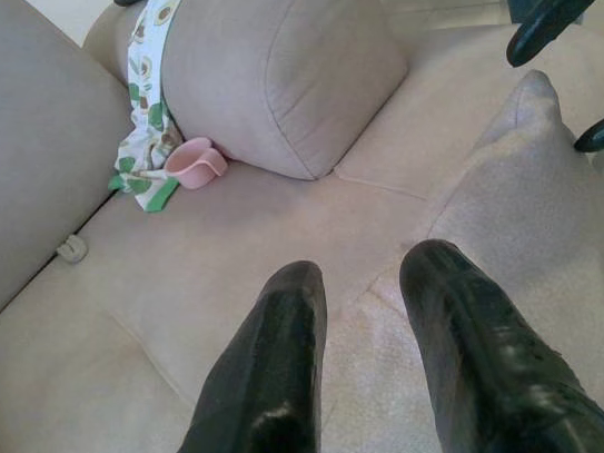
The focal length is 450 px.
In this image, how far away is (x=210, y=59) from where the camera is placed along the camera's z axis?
1.725 ft

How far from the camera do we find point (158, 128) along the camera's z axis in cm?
69.9

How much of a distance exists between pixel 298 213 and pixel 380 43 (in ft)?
0.710

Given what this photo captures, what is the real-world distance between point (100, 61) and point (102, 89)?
115 millimetres

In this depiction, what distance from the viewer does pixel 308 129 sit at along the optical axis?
19.02 inches

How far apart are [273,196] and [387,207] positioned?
0.157 m

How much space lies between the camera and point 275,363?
63mm

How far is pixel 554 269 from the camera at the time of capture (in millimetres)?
232

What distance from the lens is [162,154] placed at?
0.712 metres

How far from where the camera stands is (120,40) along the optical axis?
759 mm

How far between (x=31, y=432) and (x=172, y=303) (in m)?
0.210

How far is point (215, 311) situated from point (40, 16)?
60.0cm

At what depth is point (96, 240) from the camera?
713 millimetres

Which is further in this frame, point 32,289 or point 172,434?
point 32,289

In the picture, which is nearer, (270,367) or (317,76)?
(270,367)

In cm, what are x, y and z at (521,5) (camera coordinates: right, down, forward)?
(41.6, -42.0, 82.3)

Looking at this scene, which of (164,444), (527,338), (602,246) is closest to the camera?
(527,338)

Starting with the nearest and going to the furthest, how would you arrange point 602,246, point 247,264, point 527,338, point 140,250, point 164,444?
1. point 527,338
2. point 602,246
3. point 164,444
4. point 247,264
5. point 140,250

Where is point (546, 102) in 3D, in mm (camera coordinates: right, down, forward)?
(133, -67, 236)

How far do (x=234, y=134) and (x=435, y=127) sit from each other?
0.240m

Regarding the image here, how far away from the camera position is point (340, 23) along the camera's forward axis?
0.464m

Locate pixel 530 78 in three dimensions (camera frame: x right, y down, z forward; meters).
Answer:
(0.131, -0.085, 0.249)
